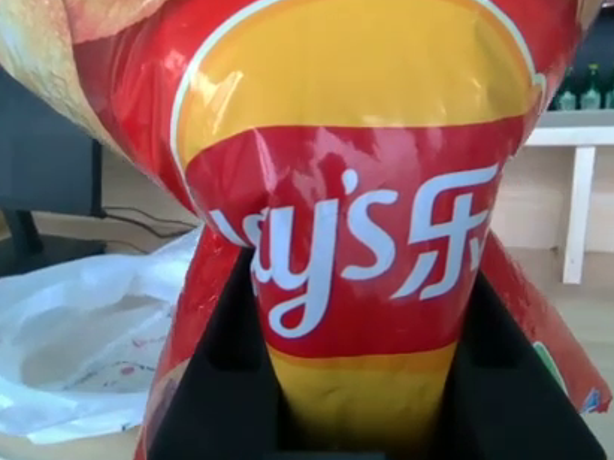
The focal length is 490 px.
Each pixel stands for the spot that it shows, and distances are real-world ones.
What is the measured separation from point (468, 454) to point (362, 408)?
1.7cm

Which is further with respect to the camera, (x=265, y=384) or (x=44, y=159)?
(x=44, y=159)

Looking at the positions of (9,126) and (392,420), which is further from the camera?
(9,126)

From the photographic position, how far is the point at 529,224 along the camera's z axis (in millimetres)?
626

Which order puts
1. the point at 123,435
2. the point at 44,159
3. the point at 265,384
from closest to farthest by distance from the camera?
the point at 265,384 → the point at 123,435 → the point at 44,159

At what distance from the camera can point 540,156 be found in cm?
58.7

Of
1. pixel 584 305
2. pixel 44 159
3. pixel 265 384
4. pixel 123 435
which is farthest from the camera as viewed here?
pixel 44 159

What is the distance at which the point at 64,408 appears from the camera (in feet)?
1.038

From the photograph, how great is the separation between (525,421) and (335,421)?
0.029m

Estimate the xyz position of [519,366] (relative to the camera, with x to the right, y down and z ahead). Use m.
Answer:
(0.035, 0.023, 0.079)

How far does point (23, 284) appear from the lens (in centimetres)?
46.4

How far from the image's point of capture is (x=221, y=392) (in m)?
0.075

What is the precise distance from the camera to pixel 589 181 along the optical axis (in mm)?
507

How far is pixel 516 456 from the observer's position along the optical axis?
2.58 inches

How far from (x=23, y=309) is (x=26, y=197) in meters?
0.270

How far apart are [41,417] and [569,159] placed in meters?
0.578

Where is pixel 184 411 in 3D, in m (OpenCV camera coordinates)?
(-0.018, 0.027, 0.072)

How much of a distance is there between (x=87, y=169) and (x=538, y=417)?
2.034 feet

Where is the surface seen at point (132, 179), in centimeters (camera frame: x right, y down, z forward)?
(-30.8, -8.8, 86.5)

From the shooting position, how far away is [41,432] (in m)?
0.320

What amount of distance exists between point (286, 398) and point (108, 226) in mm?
890

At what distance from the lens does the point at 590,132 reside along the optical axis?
49.0 cm
